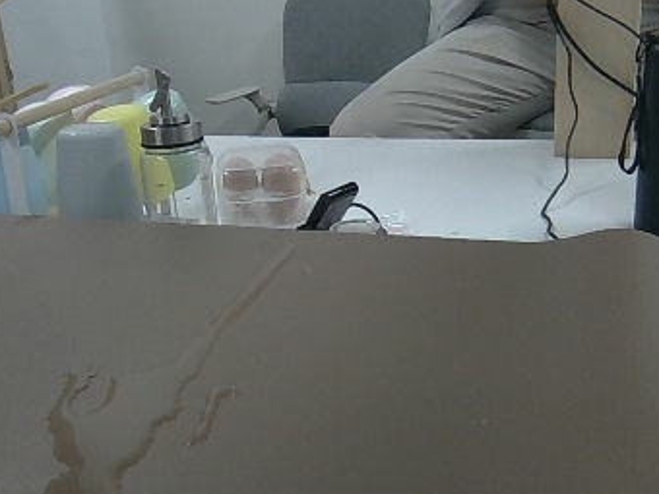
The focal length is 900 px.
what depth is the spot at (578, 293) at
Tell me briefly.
I'd say 524 mm.
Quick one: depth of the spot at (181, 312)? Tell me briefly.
It's about 533 mm away.
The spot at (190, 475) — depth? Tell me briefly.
I'd say 375 mm.
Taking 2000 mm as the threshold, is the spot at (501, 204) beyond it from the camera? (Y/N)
N.
